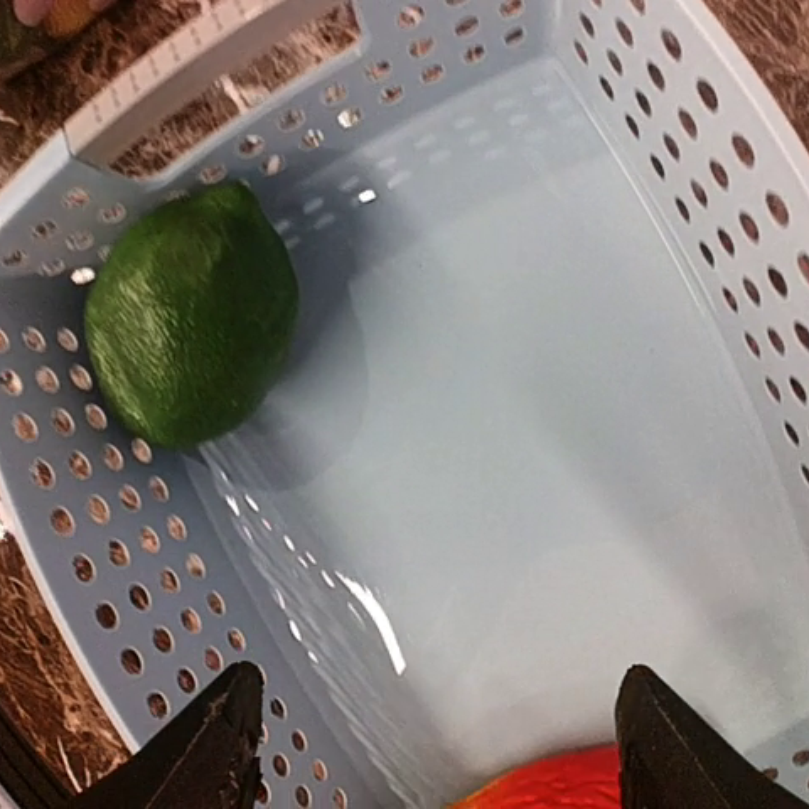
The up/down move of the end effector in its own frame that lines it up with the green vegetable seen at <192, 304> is 52 millimetres up.
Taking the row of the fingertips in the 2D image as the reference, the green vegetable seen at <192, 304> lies above it.
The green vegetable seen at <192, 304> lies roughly 108 millimetres from the fingertips.
